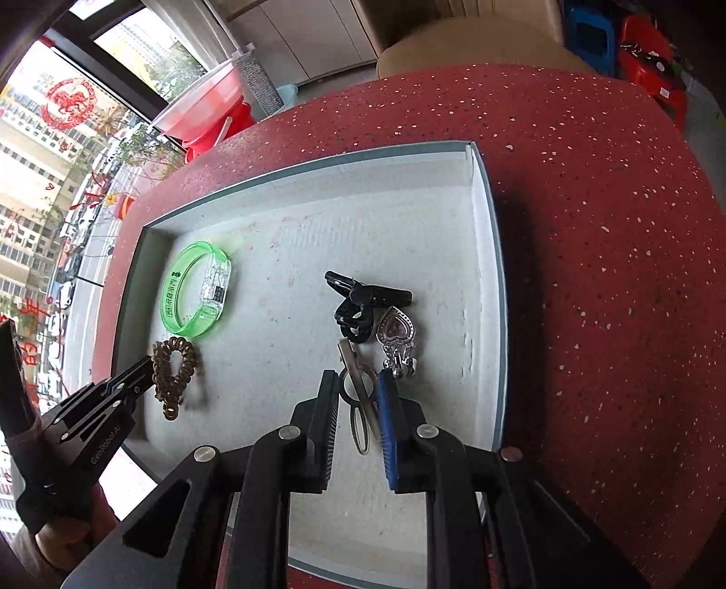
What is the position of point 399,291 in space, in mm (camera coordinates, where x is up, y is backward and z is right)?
(9, -134, 21)

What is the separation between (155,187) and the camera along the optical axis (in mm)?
317

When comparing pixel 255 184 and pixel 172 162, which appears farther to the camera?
pixel 172 162

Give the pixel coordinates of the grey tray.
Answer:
[488,254]

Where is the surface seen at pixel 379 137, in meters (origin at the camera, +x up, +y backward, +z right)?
(0.125, -0.176, 0.017)

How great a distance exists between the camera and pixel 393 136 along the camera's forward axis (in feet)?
0.564

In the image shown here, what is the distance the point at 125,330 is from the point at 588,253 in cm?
35.9

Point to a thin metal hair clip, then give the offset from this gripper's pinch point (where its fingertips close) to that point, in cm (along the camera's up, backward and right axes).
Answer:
(361, 408), offset (-1.2, 0.0, 0.2)

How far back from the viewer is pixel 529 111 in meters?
0.140

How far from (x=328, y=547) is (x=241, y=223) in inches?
9.12

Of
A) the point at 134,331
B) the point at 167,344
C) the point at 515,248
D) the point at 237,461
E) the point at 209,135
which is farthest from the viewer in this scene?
the point at 209,135

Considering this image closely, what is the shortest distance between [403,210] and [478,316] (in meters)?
0.072

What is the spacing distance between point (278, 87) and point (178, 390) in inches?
63.09

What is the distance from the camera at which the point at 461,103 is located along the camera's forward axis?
0.529ft

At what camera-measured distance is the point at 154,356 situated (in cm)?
16.5

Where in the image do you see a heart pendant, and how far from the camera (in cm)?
[397,331], 13.1 cm

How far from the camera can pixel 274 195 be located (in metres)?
0.171

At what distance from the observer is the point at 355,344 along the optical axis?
0.140 metres

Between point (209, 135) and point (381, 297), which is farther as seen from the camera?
point (209, 135)

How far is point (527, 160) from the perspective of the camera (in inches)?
5.26

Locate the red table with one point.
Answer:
(613, 272)
